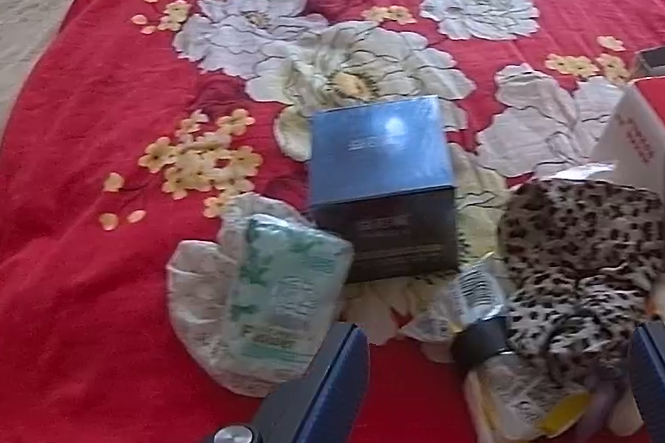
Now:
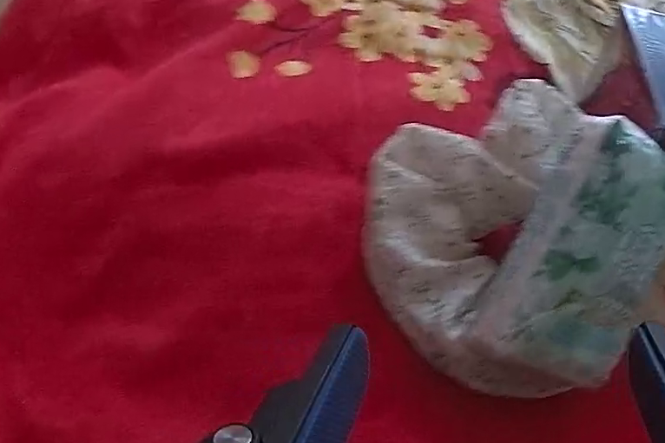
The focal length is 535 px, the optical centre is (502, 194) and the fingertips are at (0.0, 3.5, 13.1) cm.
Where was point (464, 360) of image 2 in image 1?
[224, 375]
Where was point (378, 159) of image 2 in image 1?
[168, 267]
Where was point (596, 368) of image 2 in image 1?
[289, 371]
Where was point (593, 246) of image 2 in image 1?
[250, 298]
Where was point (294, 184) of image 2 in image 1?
[136, 290]
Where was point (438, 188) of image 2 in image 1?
[198, 277]
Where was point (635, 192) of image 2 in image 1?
[270, 260]
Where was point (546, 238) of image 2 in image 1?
[231, 298]
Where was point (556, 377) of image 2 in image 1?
[263, 379]
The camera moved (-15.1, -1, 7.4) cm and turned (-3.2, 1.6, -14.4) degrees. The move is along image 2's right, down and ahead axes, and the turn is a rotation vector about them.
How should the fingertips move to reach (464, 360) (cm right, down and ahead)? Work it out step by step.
Match in image 1: (224, 375)
Lens distortion: too large to triangulate
Depth by eye: about 15.6 cm
Right of the camera: about -1.2 cm
Down from the camera: about 5.0 cm
Offset = (right, down, depth) - fingertips = (-1.2, 5.0, 15.6) - (0.0, 3.5, 13.1) = (-1.2, 1.5, 2.5) cm
Is that point where the fingertips would close? no
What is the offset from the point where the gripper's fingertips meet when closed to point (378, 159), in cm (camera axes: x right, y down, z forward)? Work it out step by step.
Match in image 1: (168, 267)
Lens distortion: too large to triangulate
Depth by eye: about 16.8 cm
Right of the camera = (x - centre x) * depth / focal length = (378 - 502) * 16.8 / 535 = -3.9 cm
Down from the camera = (y - centre y) * depth / focal length = (159 - 194) * 16.8 / 535 = -1.1 cm
Offset = (right, down, depth) - fingertips = (-3.9, -1.1, 16.8) - (0.0, 3.5, 13.1) = (-3.9, -4.6, 3.7) cm
Is that point where the fingertips would close? no
